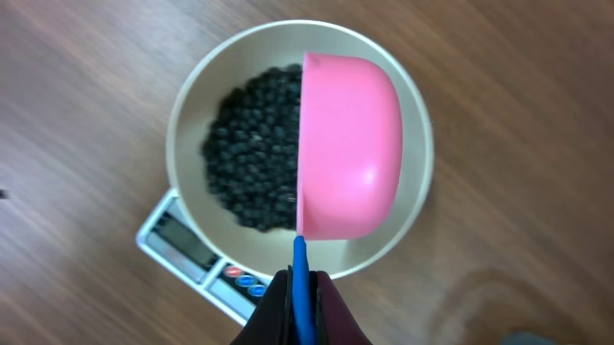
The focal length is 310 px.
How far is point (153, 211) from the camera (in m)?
0.298
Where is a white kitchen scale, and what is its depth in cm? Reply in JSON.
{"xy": [233, 288], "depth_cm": 28.4}
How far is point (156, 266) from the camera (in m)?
0.300
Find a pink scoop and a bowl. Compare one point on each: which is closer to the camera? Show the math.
Pink scoop: at (350, 133), depth ≈ 10.6 cm
Bowl: at (270, 46), depth ≈ 21.6 cm
Comparison: 10.6 < 21.6
Answer: pink scoop
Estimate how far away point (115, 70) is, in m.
0.294
